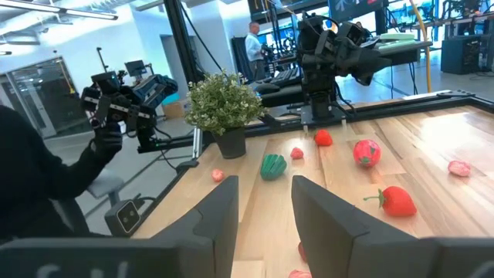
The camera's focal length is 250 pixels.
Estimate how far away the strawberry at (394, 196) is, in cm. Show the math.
Real span ~ 3.8 cm
Endpoints: (385, 212), (400, 188)
Span in pixels = sqrt((400 - 385)**2 + (212 - 188)**2) = 28 px
Depth = focal length * real span / span in pixels = 250 * 3.8 / 28 = 33.9 cm
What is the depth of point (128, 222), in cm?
42.9
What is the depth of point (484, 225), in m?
0.29
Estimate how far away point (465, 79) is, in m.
3.68
